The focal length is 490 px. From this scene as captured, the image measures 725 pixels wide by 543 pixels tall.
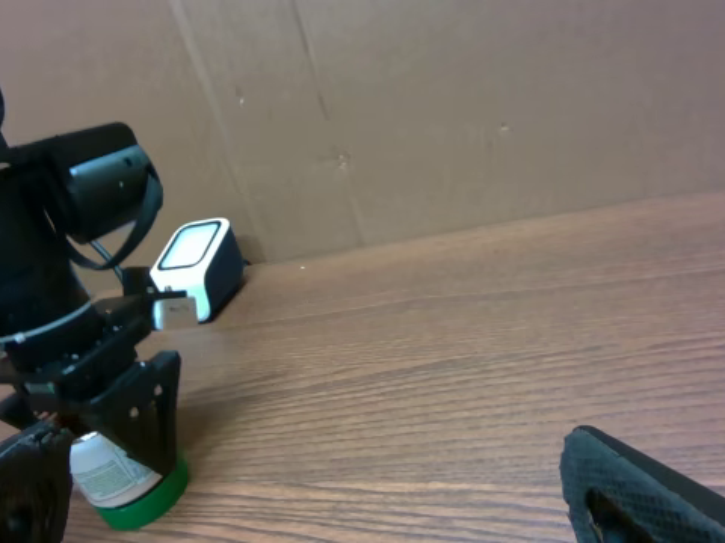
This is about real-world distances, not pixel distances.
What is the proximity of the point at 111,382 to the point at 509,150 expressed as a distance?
0.472m

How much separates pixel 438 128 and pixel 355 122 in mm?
97

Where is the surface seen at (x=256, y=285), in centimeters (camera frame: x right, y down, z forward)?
(-14.0, 1.9, 63.1)

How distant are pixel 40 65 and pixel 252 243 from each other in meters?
0.370

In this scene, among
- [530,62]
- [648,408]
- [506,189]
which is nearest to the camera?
[648,408]

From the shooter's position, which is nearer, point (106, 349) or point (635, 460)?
point (635, 460)

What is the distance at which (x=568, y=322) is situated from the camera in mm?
408

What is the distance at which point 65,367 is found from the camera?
0.877 ft

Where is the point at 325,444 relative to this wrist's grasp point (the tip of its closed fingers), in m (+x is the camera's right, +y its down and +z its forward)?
(-0.020, 0.091, 0.259)

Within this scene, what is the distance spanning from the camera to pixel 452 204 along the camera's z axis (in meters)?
0.610

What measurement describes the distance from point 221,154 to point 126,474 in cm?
43.6

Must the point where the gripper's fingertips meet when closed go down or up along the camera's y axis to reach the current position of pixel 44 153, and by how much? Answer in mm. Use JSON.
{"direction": "up", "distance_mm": 101}

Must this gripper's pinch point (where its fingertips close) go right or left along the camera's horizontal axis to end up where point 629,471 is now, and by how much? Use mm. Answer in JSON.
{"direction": "right", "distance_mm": 48}

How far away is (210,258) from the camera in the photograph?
56.9cm

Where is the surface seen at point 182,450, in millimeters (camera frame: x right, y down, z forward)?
(-141, 139, 372)

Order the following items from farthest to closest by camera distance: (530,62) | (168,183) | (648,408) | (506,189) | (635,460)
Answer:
(168,183) → (506,189) → (530,62) → (648,408) → (635,460)

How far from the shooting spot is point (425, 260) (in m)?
0.574

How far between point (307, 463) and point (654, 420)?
22.1 centimetres

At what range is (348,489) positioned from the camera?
1.028ft

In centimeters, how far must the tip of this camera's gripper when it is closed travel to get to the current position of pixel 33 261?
25.2

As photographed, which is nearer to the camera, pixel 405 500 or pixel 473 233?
pixel 405 500

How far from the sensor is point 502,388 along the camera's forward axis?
1.186 ft

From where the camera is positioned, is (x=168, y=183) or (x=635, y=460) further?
(x=168, y=183)

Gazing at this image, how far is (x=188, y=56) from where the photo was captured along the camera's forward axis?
57.8 cm

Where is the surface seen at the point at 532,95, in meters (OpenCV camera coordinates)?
(0.181, -0.188, 0.535)

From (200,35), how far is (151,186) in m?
0.338

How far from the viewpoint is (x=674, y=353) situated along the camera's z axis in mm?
350
